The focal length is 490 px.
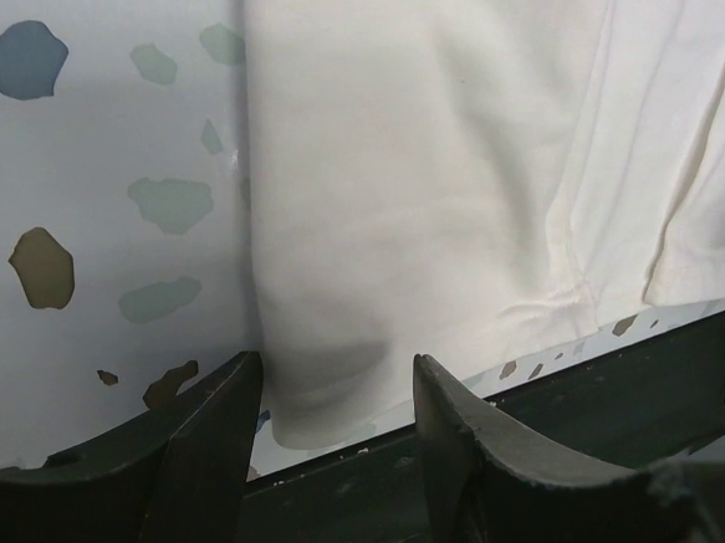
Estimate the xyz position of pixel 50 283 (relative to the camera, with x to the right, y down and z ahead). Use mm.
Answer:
(-74, 3, 114)

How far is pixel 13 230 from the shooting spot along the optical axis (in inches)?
4.19

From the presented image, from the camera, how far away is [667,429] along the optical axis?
1.054ft

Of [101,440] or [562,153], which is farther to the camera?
[562,153]

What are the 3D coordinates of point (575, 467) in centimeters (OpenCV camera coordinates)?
(3.0, 2.7, 6.6)

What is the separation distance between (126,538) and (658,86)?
0.729 feet

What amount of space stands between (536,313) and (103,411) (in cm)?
15.4

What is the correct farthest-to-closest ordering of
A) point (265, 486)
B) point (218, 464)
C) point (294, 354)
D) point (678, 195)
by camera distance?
point (678, 195) → point (265, 486) → point (294, 354) → point (218, 464)

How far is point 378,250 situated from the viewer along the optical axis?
155mm

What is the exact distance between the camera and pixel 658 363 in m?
0.28

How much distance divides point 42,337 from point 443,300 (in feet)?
0.40

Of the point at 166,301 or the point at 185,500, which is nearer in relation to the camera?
the point at 185,500

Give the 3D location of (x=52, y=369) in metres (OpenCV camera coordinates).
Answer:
(-0.079, 0.025, 0.122)

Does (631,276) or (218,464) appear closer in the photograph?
(218,464)

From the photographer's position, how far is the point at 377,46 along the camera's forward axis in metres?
0.13

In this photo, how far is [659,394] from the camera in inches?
11.63

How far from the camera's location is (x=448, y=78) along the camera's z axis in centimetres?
14.4

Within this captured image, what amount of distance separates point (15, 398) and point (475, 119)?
150 mm

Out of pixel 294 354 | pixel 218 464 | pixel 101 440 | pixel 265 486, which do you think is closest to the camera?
pixel 101 440

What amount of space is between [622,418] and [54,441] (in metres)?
0.29

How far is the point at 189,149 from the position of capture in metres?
0.12

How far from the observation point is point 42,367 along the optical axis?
0.395 ft

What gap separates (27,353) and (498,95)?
149 mm
